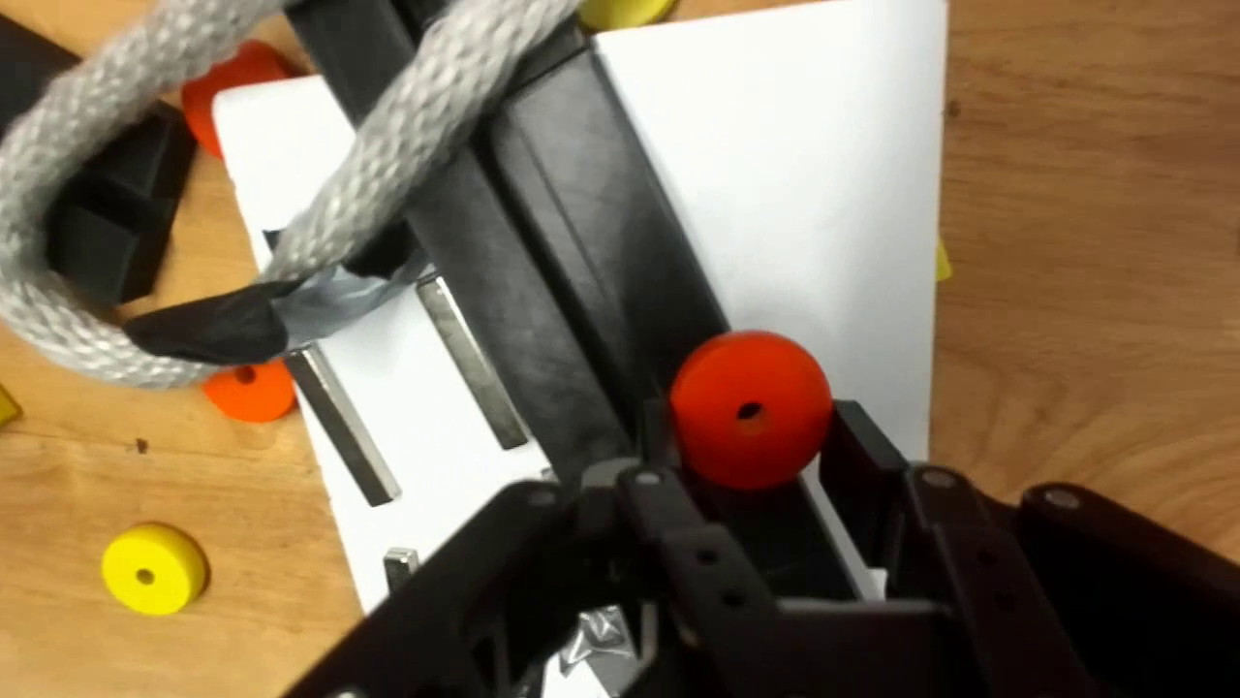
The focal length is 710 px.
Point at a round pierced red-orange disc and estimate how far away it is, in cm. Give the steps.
Location: (751, 391)
Edge pixels: (731, 332), (773, 485)
Span in pixels = √((773 − 731)² + (485 − 332)²) = 159 px
Actual span ≈ 3.6 cm
Depth = focal length × actual span / span in pixels = 710 × 3.6 / 159 = 16.1 cm
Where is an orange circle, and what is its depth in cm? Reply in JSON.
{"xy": [256, 66], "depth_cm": 20.7}
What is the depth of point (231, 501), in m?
0.272
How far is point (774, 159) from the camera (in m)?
0.193
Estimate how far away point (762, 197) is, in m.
0.197
